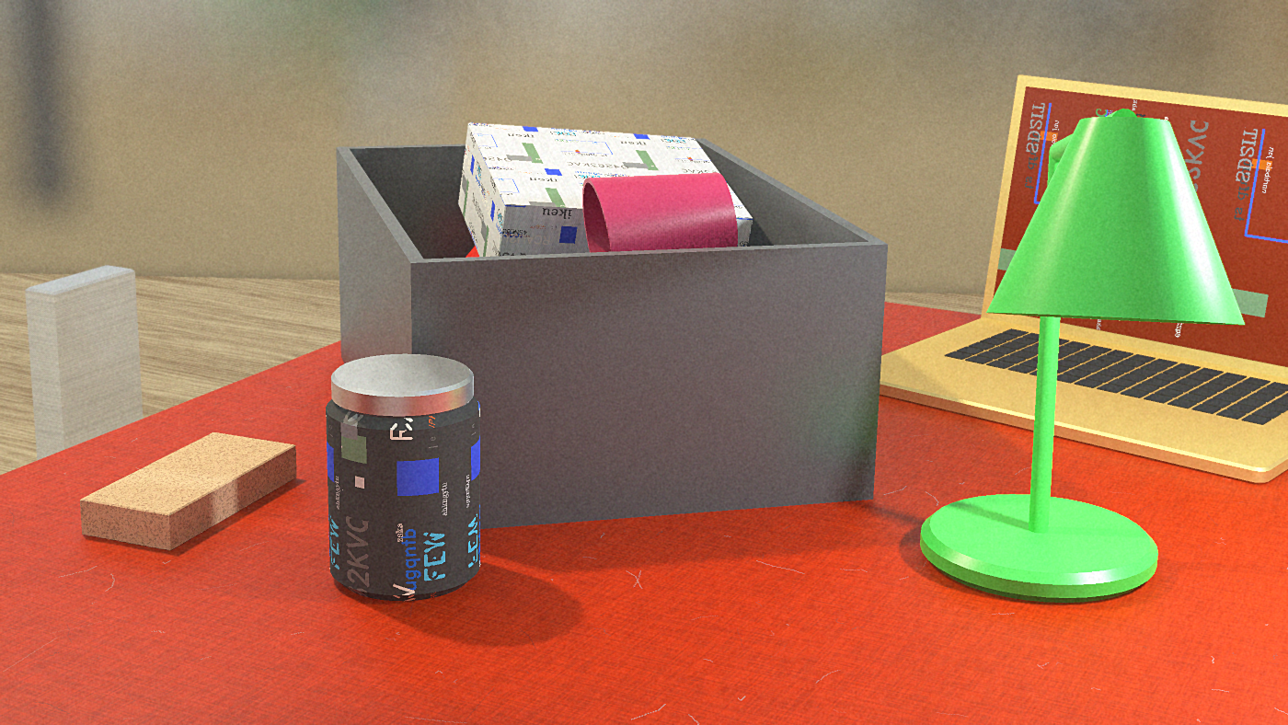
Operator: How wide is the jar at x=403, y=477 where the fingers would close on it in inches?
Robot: Approximately 3.3 inches
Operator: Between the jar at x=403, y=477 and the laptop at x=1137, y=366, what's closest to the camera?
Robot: The jar
